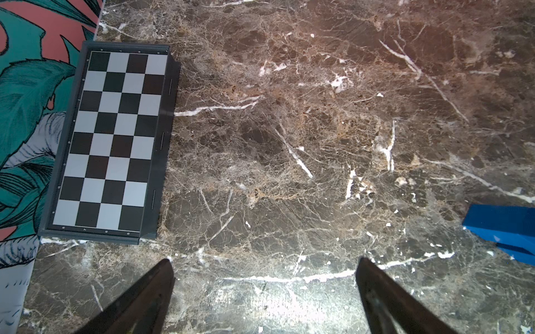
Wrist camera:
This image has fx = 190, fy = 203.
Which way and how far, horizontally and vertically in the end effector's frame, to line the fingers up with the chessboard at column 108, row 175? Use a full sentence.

The sideways and vertical offset from the gripper's axis to the chessboard at column 108, row 175 is 0.193 meters to the left and 0.033 meters down.

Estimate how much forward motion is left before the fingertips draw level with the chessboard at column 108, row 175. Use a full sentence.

In the pointing direction, the distance still to close between the jaws and the chessboard at column 108, row 175 is 0.141 meters.

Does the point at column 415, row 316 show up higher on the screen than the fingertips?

No.

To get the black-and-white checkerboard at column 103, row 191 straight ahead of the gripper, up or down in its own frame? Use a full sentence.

In the gripper frame, the vertical direction toward the black-and-white checkerboard at column 103, row 191 is down.

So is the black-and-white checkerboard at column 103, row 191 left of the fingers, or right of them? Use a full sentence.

For alignment with the black-and-white checkerboard at column 103, row 191, the direction of travel is left.

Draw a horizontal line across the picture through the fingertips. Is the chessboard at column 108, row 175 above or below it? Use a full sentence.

In the picture, the chessboard at column 108, row 175 is above the fingertips.

